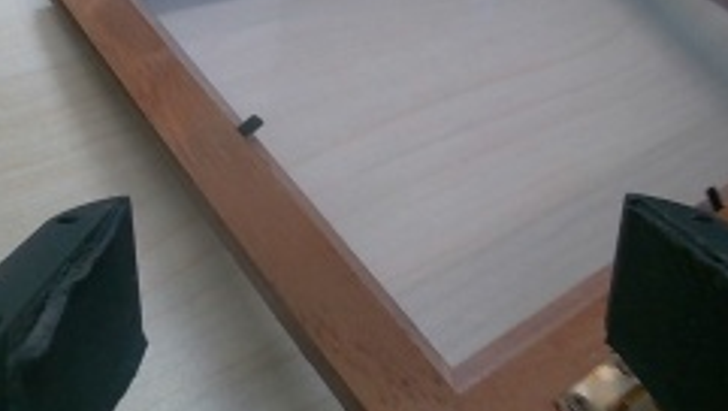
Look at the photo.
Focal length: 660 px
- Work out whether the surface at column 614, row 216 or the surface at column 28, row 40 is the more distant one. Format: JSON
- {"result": "surface at column 614, row 216"}
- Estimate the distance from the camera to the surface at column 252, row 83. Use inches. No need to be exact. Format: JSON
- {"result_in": 8}
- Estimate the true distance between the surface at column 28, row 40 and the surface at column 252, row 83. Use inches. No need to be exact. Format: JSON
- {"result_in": 3}
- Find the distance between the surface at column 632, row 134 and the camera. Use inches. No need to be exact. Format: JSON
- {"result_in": 10}
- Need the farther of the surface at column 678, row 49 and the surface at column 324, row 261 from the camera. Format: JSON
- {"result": "surface at column 678, row 49"}
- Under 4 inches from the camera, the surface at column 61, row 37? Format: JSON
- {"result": false}
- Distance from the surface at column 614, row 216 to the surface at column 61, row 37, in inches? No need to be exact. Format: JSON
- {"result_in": 8}
